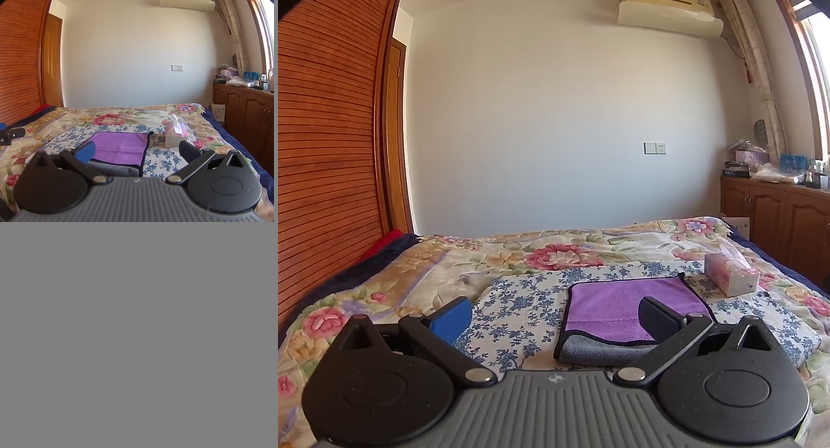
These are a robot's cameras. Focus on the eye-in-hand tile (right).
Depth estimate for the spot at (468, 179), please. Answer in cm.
183.5
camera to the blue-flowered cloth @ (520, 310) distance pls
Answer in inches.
20.1
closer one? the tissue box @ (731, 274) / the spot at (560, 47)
tissue box @ (731, 274)
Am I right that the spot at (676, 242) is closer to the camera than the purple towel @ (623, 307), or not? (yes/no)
no
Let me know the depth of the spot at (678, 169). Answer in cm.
175.1
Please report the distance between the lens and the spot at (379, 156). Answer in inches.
33.2
